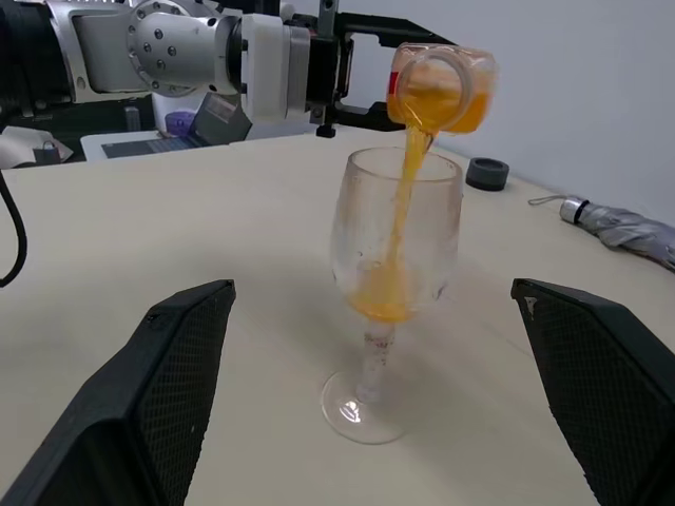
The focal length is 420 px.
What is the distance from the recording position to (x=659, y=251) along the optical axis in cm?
46.5

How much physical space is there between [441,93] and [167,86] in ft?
0.57

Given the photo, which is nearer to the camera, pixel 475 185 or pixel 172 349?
pixel 172 349

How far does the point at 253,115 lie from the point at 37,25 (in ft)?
0.45

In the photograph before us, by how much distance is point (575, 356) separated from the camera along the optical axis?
0.08 m

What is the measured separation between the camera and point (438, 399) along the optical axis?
0.29 metres

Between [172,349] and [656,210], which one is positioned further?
[656,210]

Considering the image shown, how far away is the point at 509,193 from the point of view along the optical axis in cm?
62.7

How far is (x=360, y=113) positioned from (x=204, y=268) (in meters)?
0.23

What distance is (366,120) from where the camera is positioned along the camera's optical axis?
256 mm

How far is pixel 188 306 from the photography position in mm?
77

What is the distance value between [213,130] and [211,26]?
788mm

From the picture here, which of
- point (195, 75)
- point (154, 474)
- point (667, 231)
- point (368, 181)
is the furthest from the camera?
point (667, 231)

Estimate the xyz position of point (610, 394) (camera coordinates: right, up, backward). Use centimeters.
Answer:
(4.7, -2.3, -6.9)

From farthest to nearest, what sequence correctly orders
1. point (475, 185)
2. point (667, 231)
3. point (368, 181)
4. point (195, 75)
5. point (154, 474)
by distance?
point (475, 185), point (667, 231), point (195, 75), point (368, 181), point (154, 474)

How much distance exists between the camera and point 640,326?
0.233 ft

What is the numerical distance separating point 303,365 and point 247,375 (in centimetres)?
4.2

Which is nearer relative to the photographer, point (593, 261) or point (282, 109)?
point (282, 109)

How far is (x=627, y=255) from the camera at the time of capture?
48.7 cm

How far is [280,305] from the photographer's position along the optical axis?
0.37 metres

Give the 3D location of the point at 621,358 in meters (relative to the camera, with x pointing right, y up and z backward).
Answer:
(0.047, -0.017, -0.066)

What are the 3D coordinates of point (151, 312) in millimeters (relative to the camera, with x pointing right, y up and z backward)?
(-33, -11, -77)

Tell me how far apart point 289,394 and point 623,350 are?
24.8 centimetres
